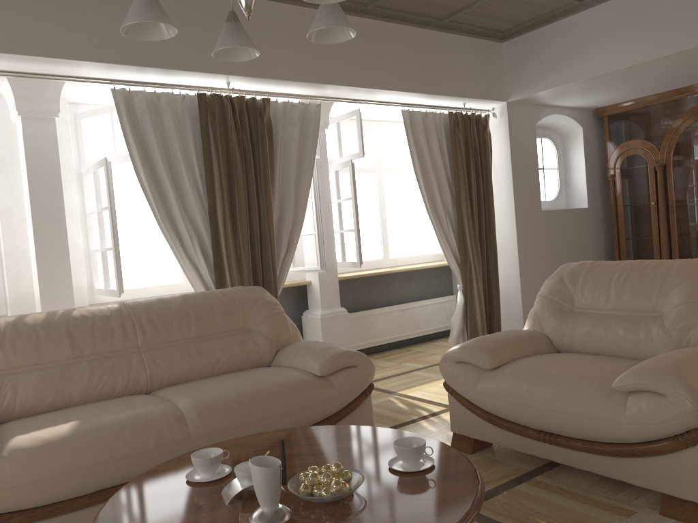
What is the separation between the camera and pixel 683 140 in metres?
5.86

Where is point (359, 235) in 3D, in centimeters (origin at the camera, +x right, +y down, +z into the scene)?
(9, -22, 513)

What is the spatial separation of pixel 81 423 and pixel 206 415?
20.0 inches

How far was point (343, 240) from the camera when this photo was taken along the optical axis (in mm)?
5410

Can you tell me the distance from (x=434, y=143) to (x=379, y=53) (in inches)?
39.1

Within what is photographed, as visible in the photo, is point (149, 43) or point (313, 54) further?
point (313, 54)

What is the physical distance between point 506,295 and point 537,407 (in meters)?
3.42

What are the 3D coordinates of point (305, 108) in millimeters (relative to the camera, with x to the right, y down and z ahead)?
(-333, -1176, 4647)

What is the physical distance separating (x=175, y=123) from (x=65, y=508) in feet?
8.25

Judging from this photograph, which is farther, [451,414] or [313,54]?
[313,54]

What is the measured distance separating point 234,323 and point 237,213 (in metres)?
1.01

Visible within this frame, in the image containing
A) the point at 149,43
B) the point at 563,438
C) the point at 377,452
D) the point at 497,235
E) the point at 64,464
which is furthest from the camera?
the point at 497,235

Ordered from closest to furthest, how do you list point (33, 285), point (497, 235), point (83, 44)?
point (83, 44), point (33, 285), point (497, 235)

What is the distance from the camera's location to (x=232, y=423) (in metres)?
2.72

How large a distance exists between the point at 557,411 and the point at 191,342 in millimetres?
1865

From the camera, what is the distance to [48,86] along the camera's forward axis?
3.86 meters

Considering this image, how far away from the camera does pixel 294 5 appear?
173 inches

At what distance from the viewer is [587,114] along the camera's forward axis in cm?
652

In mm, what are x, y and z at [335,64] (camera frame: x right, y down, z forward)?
(-106, -1497, 4585)

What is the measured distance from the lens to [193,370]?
3171 mm

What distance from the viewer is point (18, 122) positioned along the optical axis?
392 centimetres

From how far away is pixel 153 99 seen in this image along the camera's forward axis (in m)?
3.96
